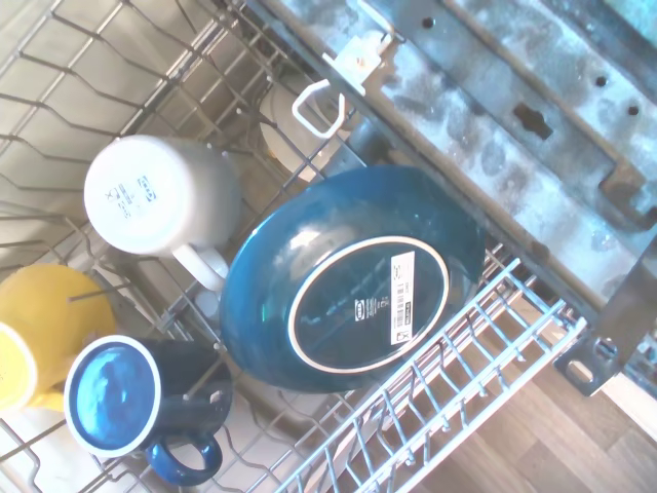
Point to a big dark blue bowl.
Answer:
(353,277)

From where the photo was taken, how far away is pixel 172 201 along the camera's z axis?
44.1cm

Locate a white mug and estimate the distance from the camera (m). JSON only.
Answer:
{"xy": [159, 195], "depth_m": 0.442}

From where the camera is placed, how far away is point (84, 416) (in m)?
0.45

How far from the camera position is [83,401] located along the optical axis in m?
0.45

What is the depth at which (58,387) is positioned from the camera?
488 mm

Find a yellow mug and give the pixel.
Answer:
(37,335)

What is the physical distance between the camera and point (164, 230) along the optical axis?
445 mm
